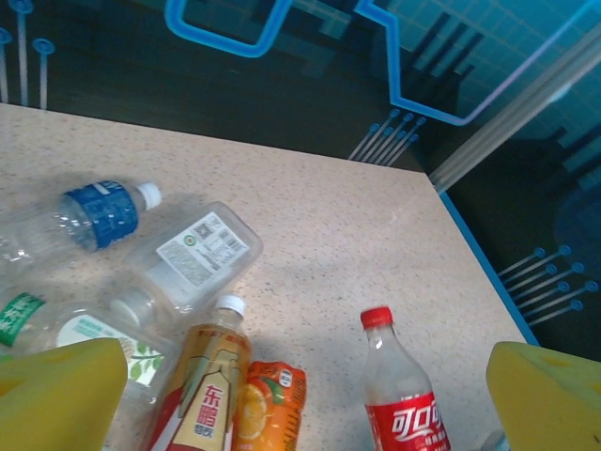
Q1. left or right for the orange bottle at x=268, y=409
A1. Left.

Q2. to get to the tea bottle at x=202, y=394, which way does the gripper go and how far on each axis
[inches]
A2. Left 3.2 in, down 7.0 in, forward 5.0 in.

Q3. Tell me how far the end effector's fingertips are from the blue-label bottle at x=100, y=213. [inches]
A3. Approximately 12.3 in.

Q4. What is the depth gap between the gripper fingertips and the orange bottle at x=268, y=409, along the approach direction only? [inches]
A4. Approximately 5.4 in.

